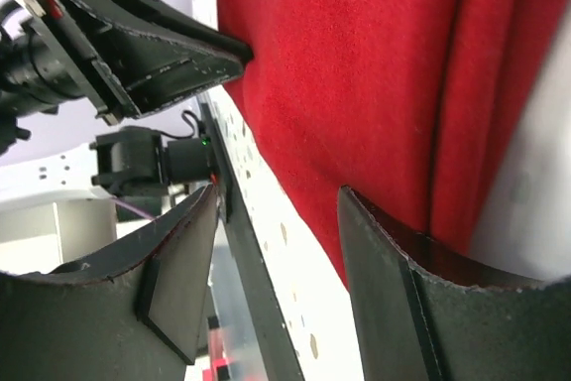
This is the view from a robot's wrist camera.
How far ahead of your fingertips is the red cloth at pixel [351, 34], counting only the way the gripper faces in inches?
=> 0.8 in.
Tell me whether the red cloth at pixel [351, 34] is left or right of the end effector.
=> Right.
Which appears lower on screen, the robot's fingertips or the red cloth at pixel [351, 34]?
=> The robot's fingertips.
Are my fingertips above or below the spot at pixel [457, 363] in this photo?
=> Above.
